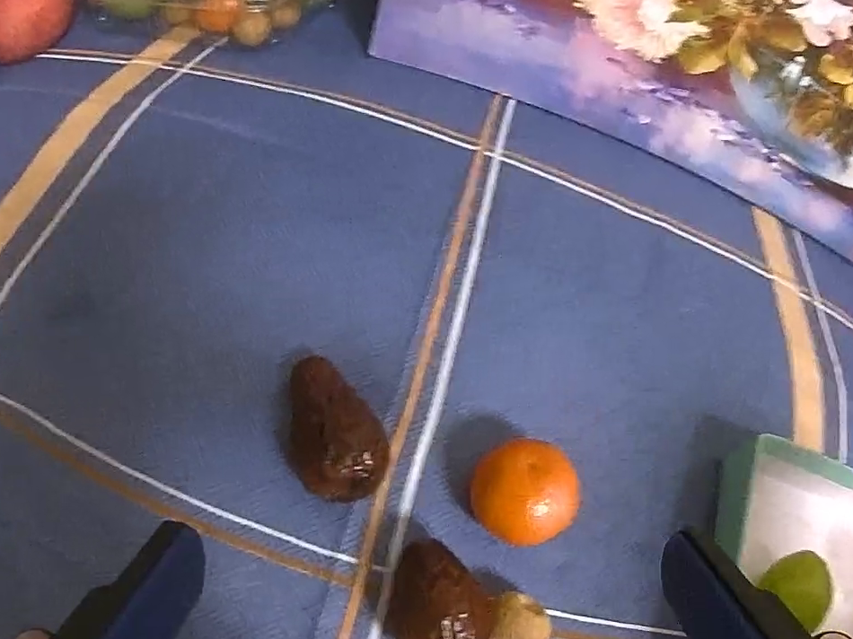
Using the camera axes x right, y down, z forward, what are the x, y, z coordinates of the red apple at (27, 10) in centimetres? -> [-27.2, -24.0, 24.1]
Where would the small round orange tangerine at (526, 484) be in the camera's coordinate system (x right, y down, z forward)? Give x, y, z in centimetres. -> [3.4, 4.1, 18.2]
